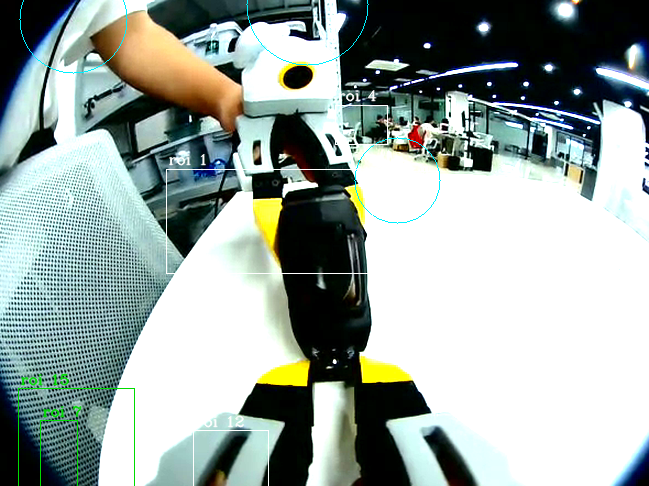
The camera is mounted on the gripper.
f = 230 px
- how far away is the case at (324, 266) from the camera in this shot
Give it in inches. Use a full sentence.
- The case at (324, 266) sits 4.5 inches from the camera.
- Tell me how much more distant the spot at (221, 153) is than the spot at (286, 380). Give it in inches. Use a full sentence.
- The distance from the camera to the spot at (221, 153) exceeds that to the spot at (286, 380) by 39.0 inches.
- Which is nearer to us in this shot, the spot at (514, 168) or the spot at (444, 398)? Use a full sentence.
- Between the spot at (514, 168) and the spot at (444, 398), the one more in the foreground is the spot at (444, 398).
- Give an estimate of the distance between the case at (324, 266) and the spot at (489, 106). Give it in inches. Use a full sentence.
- The segment joining the case at (324, 266) and the spot at (489, 106) has a length of 270.7 inches.
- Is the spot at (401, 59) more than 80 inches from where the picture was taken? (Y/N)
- Y.
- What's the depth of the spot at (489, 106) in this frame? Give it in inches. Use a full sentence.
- The spot at (489, 106) appears at a camera distance of 162.8 inches.
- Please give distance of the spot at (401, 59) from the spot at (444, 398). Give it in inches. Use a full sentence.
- The Euclidean distance from the spot at (401, 59) to the spot at (444, 398) measures 227.6 inches.
